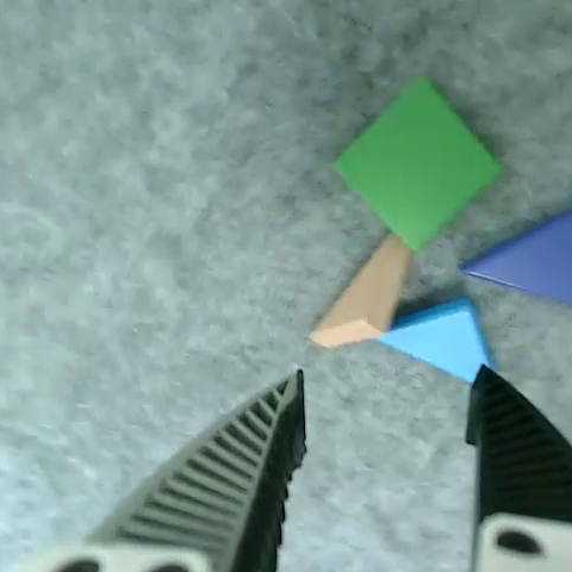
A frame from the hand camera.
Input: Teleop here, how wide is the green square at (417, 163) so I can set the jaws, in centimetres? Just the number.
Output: 3
